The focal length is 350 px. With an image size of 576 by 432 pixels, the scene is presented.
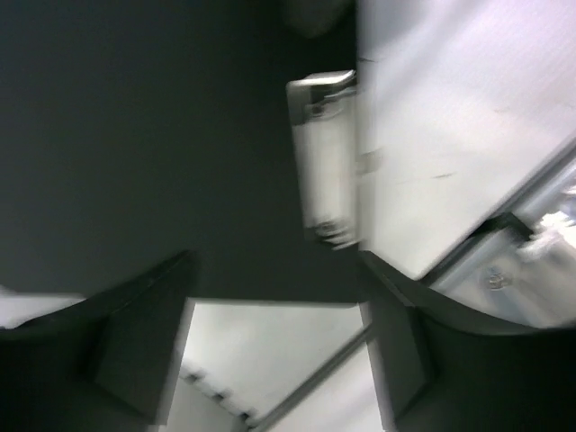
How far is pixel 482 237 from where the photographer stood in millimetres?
213

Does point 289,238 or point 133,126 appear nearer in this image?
point 133,126

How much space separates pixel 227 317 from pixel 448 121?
0.674 ft

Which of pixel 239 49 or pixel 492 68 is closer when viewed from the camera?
pixel 239 49

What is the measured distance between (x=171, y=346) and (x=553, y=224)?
0.20m

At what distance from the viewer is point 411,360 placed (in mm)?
86

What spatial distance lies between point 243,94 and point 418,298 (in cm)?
11.8

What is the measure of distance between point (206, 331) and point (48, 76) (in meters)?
0.20

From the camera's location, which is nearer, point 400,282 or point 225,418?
point 400,282

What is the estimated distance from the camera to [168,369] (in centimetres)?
11.8

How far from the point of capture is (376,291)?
0.12 m

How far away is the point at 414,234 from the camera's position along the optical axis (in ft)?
0.73

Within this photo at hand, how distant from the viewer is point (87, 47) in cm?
15.5

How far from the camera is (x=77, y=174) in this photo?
0.660ft

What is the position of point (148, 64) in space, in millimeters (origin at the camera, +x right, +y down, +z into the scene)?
(-64, -71, 157)

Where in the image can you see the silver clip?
[324,153]

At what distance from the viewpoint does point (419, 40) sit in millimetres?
186

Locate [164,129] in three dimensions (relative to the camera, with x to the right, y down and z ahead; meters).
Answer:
(-0.064, -0.046, 0.178)
